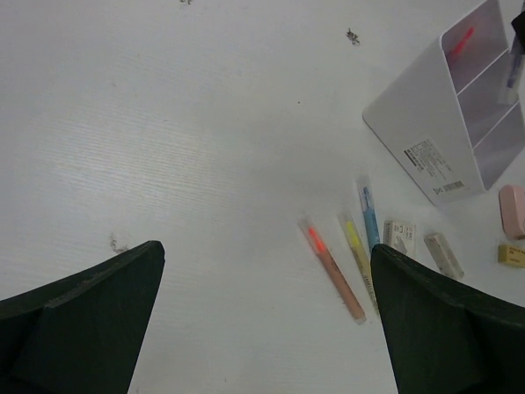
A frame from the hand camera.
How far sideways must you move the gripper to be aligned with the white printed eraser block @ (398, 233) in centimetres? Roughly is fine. Right 13 cm
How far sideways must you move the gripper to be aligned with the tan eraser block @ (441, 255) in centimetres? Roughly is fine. Right 18 cm
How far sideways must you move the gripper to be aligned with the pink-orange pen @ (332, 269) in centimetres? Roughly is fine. Right 6 cm
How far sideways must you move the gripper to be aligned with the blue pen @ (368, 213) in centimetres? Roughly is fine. Right 10 cm
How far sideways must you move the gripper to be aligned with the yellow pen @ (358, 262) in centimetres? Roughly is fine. Right 9 cm
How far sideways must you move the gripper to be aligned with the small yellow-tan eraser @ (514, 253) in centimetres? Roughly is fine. Right 28 cm
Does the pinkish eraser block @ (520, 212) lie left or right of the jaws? Right
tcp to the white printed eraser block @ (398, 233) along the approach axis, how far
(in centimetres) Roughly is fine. 13 cm
